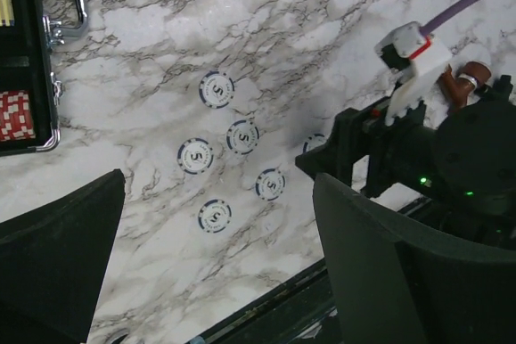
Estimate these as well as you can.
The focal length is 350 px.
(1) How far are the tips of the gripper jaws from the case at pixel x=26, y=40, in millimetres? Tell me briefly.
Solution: The distance separating the case at pixel x=26, y=40 from the fingertips is 218 mm.
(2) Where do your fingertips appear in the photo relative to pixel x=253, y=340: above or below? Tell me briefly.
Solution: In the photo, the fingertips are above pixel x=253, y=340.
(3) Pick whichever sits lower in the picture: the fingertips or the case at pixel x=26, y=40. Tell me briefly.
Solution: In the picture, the fingertips appear lower than the case at pixel x=26, y=40.
